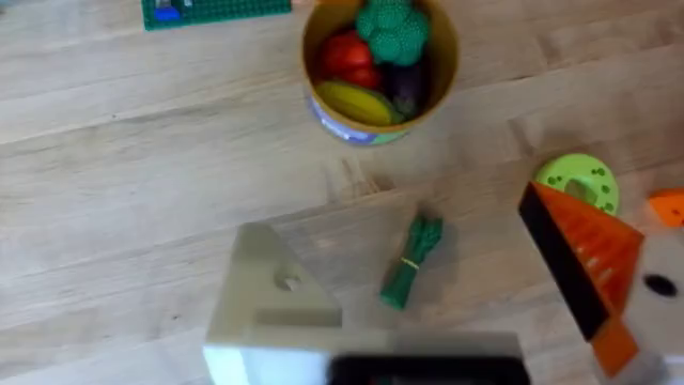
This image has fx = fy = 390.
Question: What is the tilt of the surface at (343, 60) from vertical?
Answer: 62 degrees

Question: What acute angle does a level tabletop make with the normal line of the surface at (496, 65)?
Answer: 90 degrees

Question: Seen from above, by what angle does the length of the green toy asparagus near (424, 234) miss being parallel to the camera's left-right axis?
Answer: 61 degrees

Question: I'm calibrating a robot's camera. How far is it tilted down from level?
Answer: 78 degrees

